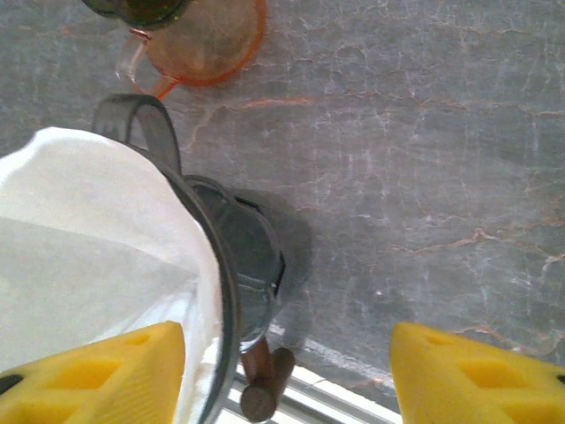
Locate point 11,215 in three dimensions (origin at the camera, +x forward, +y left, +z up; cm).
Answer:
(10.7, 8.6, -0.2)

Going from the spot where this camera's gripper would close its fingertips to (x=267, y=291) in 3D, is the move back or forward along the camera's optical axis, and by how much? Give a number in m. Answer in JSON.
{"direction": "forward", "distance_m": 0.069}

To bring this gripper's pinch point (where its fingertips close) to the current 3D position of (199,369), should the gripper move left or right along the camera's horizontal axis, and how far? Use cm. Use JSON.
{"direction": "left", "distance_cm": 2.2}

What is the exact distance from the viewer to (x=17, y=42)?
1.047ft

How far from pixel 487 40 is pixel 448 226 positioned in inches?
5.29

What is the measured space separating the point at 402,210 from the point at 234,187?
0.129m

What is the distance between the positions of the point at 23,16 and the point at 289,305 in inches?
14.05

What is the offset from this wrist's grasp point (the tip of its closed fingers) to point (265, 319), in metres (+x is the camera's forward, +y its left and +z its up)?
(0.071, 0.010, -0.017)

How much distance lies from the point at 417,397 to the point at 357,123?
211 millimetres

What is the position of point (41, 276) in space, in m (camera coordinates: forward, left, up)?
(0.121, 0.086, -0.024)

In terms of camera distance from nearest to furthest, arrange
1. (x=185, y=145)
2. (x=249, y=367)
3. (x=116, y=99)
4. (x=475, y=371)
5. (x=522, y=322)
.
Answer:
(x=475, y=371) → (x=116, y=99) → (x=249, y=367) → (x=522, y=322) → (x=185, y=145)

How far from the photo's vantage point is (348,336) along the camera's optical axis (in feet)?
0.834

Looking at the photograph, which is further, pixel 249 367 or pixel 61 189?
pixel 249 367

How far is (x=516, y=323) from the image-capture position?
0.233 metres

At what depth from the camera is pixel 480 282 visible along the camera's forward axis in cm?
23.8

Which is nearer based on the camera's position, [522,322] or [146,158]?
[146,158]

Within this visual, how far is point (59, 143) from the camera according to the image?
3.72 inches

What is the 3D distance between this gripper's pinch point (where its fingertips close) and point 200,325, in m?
0.023

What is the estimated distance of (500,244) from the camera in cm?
23.6

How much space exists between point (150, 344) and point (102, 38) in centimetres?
31.8

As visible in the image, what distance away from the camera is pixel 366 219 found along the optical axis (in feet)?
0.833

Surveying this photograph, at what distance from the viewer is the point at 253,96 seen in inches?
10.76

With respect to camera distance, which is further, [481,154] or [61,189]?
[481,154]

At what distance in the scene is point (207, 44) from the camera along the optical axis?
0.920 feet

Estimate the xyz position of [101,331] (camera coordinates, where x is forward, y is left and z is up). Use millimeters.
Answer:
(135, 73, -48)

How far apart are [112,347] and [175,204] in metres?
0.036

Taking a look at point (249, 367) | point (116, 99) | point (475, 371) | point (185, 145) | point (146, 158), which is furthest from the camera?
point (185, 145)
